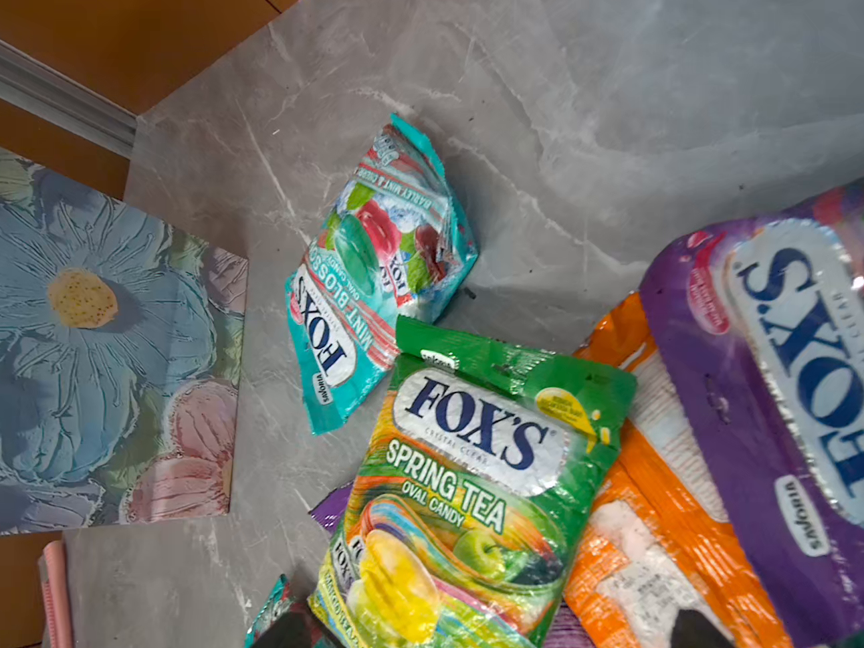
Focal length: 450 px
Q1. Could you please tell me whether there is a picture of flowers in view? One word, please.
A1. Yes

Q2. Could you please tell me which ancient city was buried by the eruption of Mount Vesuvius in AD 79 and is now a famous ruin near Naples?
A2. Pompeii

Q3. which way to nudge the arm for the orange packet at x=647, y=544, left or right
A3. right

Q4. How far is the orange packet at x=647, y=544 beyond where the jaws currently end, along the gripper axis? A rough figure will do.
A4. 61 mm

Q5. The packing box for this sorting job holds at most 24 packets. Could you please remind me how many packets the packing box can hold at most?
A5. At most 24 packets

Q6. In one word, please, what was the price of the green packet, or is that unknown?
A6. Unknown

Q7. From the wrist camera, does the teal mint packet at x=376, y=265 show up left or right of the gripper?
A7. left

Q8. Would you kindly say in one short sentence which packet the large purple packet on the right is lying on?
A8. The large purple packet is lying on the orange packet.

